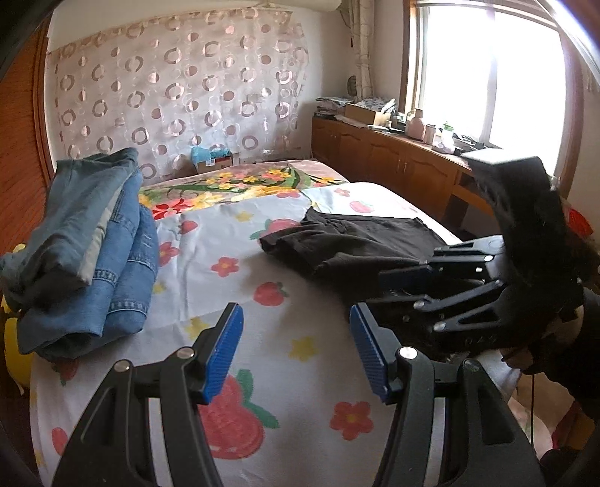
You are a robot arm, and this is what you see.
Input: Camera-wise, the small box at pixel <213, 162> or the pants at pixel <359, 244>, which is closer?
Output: pants
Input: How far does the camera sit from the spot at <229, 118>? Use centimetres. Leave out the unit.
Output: 164.0
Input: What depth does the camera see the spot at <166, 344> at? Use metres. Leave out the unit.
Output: 0.178
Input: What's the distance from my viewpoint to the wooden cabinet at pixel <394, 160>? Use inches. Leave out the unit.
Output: 54.4
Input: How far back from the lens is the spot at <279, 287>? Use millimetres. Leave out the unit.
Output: 245
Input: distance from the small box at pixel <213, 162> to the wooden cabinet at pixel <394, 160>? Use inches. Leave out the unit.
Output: 52.4
